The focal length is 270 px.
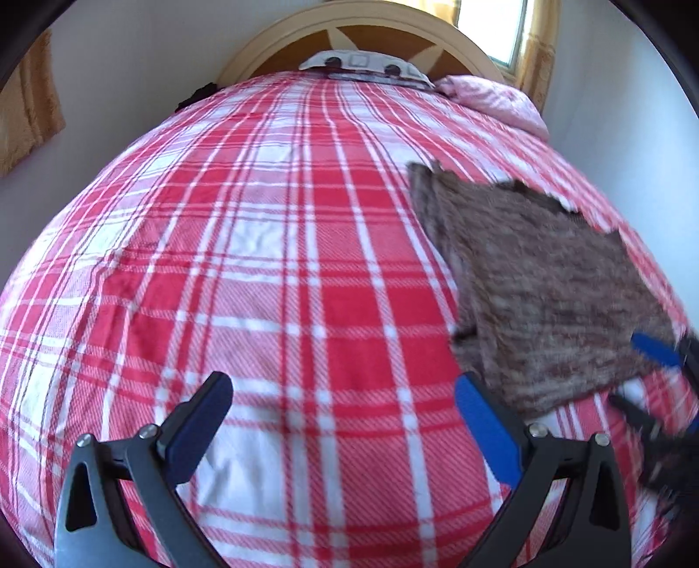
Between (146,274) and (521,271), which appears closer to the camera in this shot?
(146,274)

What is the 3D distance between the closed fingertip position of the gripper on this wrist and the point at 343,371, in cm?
0.4

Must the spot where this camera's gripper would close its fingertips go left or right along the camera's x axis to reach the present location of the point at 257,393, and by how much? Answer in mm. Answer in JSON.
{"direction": "left", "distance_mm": 40}

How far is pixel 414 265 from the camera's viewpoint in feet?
0.618

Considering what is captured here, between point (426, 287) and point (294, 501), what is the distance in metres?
0.150

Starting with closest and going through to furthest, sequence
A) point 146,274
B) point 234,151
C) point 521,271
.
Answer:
point 146,274
point 521,271
point 234,151

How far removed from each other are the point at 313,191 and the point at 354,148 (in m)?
0.122

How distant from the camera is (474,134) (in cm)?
50.4

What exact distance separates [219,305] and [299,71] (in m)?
1.306

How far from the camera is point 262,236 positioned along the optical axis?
0.637 feet

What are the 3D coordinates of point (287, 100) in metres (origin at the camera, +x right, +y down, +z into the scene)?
(-0.137, -0.502, 0.534)

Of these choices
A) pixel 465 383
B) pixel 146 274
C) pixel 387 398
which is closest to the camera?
pixel 465 383

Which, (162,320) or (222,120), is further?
(222,120)

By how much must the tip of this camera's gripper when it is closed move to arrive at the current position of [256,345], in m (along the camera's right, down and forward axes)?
(-0.045, -0.009, 0.006)

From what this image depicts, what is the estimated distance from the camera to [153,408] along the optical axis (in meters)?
0.102

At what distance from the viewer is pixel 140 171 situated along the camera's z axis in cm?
25.9

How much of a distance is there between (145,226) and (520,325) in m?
0.313

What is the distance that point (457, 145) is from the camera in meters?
0.388

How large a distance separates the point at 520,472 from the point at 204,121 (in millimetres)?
639

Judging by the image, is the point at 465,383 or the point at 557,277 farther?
the point at 557,277

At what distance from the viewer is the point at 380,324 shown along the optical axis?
0.154 meters

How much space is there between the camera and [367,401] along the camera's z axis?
12.4cm

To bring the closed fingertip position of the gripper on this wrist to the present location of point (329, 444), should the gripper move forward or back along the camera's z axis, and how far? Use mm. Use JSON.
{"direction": "back", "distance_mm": 22}

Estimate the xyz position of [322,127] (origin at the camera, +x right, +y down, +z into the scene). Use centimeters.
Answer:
(-3.1, -27.1, 36.4)

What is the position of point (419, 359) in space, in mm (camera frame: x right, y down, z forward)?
(43, 34, 141)

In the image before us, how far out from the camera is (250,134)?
338 mm

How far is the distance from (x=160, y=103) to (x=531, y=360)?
2.034 metres
